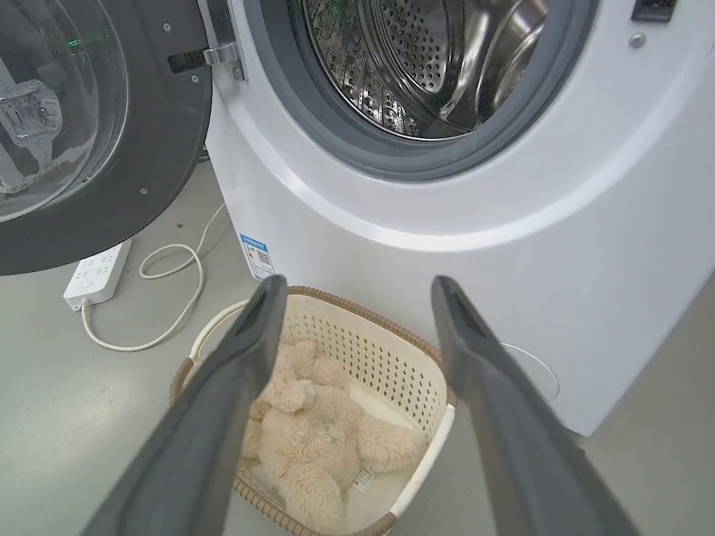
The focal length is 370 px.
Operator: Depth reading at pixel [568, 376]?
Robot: 41.2 cm
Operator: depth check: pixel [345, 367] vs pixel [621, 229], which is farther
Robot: pixel [345, 367]
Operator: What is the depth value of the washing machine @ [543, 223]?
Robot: 32.3 cm
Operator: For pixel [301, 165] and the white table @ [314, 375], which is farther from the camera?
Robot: There isn't a white table in this view.
